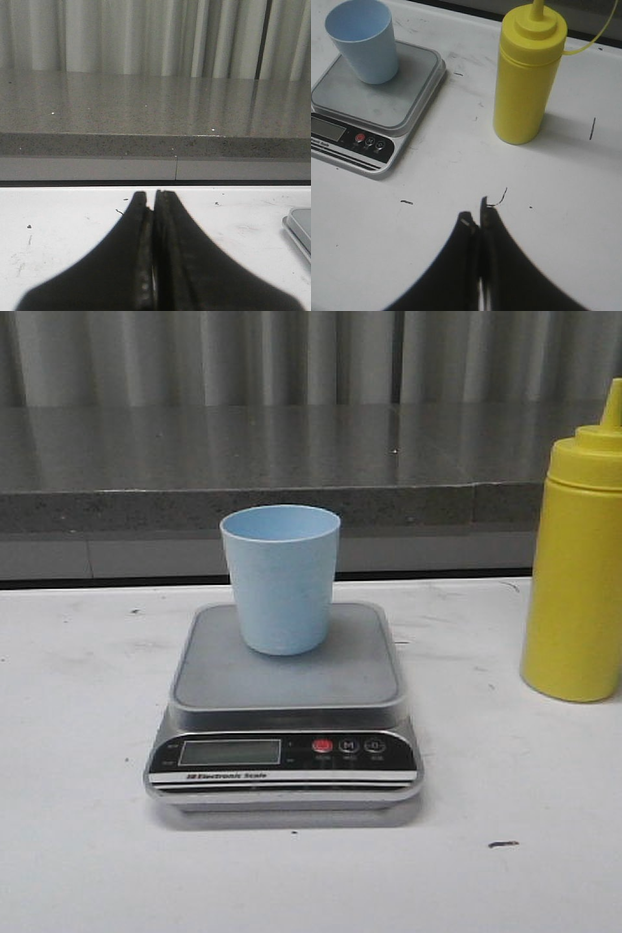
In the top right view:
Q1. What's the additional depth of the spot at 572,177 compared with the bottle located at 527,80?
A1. 8.8 centimetres

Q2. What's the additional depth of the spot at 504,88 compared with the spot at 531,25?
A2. 5.8 centimetres

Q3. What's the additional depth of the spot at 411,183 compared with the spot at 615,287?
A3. 6.1 centimetres

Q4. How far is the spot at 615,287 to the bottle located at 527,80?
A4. 23.2 centimetres

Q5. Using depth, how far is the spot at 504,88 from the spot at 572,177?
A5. 14.8 centimetres

